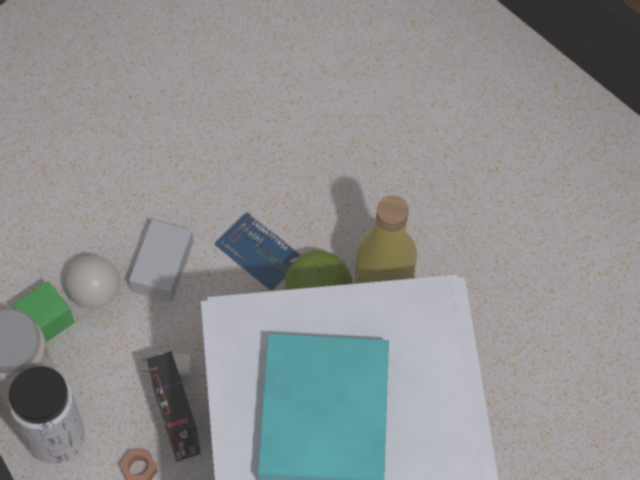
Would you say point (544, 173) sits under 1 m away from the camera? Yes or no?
No.

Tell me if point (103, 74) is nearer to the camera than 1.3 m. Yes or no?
No.

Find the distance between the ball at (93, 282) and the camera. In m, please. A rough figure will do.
1.6 m.

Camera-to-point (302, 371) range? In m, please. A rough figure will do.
1.3 m.

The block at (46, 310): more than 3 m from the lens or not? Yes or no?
No.

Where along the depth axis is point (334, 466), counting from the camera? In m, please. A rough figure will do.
1.3 m.

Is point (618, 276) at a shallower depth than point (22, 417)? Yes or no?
No.

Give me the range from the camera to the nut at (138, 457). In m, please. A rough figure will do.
1.5 m.

